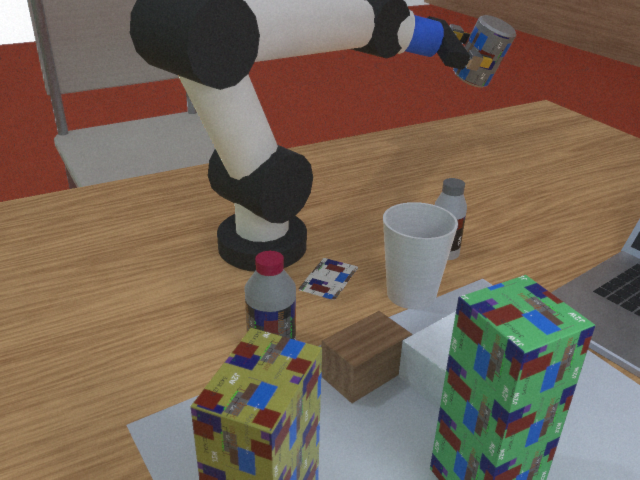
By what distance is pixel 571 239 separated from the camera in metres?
0.96

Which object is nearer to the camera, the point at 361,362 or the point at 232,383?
the point at 232,383

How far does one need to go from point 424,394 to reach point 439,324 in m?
0.08

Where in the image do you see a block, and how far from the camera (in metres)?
(363, 355), 0.654 metres

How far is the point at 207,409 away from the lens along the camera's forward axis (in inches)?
17.04

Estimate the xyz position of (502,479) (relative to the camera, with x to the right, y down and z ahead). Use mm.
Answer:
(149, 195, 515)

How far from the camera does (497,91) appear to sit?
11.939 feet

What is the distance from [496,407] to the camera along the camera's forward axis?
481 mm

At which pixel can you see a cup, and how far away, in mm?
(416, 255), 753 mm

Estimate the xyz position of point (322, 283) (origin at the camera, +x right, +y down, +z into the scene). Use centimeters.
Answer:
(0.3, 5.9, 85.1)

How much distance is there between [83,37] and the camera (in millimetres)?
1688

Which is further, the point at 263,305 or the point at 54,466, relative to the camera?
the point at 263,305

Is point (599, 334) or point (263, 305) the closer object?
point (263, 305)

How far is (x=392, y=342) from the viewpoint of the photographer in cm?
67.2

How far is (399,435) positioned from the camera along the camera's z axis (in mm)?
631

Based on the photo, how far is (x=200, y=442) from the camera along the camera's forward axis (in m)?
0.45

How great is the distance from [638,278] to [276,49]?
569 millimetres

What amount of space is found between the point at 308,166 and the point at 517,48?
4088mm

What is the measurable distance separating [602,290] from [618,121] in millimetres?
2783
